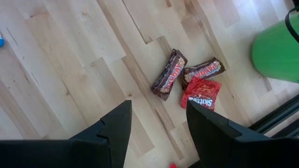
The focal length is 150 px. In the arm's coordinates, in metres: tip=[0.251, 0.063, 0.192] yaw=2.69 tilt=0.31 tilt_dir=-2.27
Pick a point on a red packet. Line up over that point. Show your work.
Red packet: at (201, 93)
Where the gripper would land: (146, 86)
Offset right in the image ≈ 0.115 m
Offset up in the image ≈ -0.015 m
Image right, in the arm's axes = (cos(yaw), sin(yaw)) = (cos(2.69), sin(2.69)) = (-0.900, 0.436)
Image up, in the arm's axes = (-sin(yaw), cos(yaw)) = (-0.436, -0.900)
Move = offset right × image right + offset up × image up = 0.115 × (-0.900, 0.436) + (-0.015) × (-0.436, -0.900) = (-0.097, 0.064) m
Goal = tip + move = (0.251, 0.063) + (-0.097, 0.064) = (0.154, 0.127) m
Distance to move = √((-0.097)² + 0.064²) = 0.116 m
Lined up before the move (within 0.02 m)? 0.116 ≥ 0.02, so no
